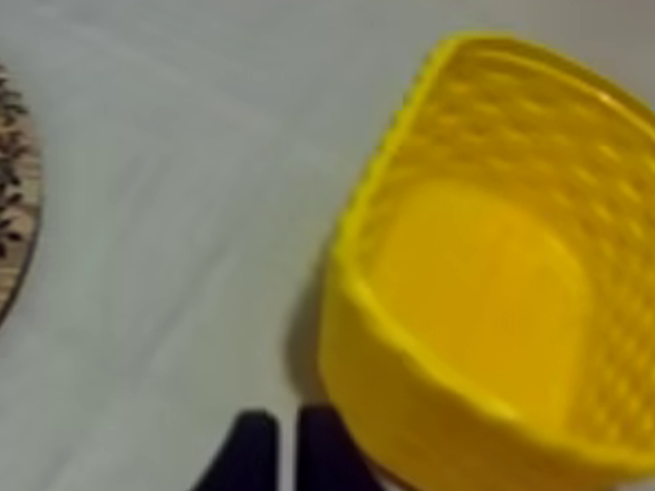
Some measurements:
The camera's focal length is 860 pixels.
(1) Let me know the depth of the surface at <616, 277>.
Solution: about 47 centimeters
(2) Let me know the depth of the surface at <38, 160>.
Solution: about 41 centimeters
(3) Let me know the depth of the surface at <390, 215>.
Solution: about 46 centimeters
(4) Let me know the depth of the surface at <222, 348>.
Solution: about 40 centimeters
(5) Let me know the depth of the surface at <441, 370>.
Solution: about 30 centimeters
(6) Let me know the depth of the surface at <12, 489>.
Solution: about 33 centimeters
